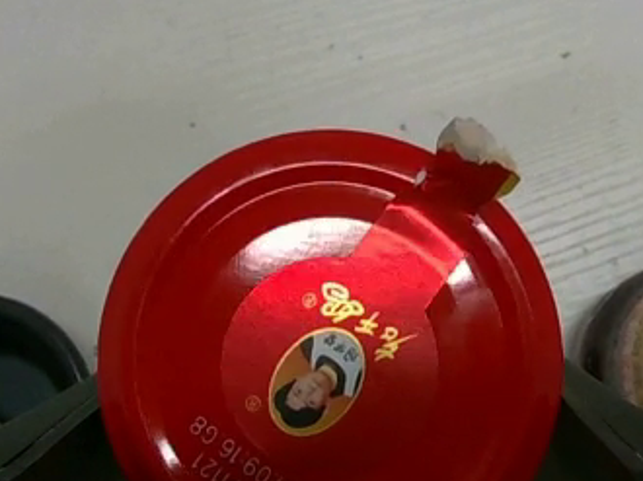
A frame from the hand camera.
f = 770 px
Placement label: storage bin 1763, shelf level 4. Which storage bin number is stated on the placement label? The storage bin number is 1763.
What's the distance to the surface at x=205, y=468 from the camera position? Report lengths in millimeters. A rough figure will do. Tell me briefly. Close to 102 mm.
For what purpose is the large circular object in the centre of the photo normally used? Closing a jar
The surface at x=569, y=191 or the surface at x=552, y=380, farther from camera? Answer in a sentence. The surface at x=569, y=191 is the farther one.
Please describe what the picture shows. The picture shows a shiny red round lid with gold lettering and an oval portrait, seen from above against a pale surface, with parts of dark objects at the edges.
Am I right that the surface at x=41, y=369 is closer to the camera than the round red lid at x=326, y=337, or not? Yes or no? no
